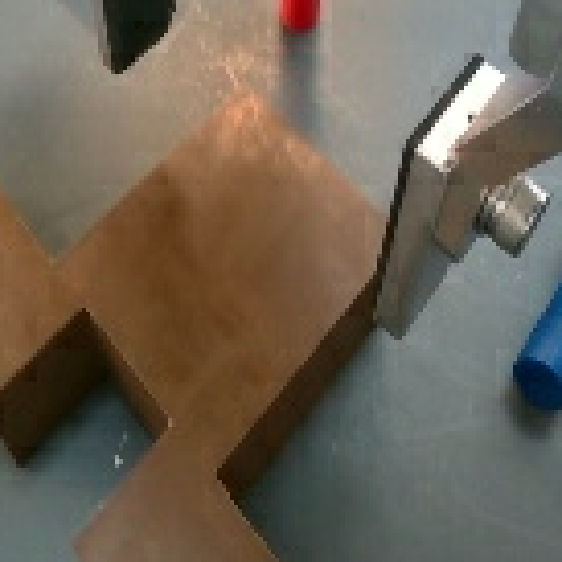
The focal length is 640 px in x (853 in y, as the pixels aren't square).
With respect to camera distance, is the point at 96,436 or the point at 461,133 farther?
the point at 96,436

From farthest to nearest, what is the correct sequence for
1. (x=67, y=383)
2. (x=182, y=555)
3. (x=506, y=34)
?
(x=506, y=34) > (x=67, y=383) > (x=182, y=555)

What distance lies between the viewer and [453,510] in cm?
17.3

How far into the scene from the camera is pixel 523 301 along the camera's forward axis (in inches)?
7.94

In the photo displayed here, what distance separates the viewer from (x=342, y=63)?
0.242 metres

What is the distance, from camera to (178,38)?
0.244m

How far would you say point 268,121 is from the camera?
18.7 cm

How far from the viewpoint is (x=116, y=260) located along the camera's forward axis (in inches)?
6.46

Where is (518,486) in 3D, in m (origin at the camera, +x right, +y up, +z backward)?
(0.063, -0.041, -0.177)

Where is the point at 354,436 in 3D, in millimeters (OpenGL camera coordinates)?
(20, -33, -180)

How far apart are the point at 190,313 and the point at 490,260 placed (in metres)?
0.101

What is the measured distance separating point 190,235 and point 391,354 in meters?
0.066

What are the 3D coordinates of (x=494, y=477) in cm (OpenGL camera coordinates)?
(5.7, -4.0, -17.8)

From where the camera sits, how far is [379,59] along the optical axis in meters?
0.243

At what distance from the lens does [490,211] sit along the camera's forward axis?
0.400 feet

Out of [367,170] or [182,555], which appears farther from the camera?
[367,170]

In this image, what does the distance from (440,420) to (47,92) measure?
0.529 feet

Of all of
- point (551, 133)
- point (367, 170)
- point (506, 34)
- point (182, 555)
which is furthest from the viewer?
point (506, 34)

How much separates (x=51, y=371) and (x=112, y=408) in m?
0.024

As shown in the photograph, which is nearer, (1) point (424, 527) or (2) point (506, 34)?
(1) point (424, 527)

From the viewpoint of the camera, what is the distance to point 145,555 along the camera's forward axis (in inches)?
5.25

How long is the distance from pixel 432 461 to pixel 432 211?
0.247 feet

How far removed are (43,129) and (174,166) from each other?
72mm
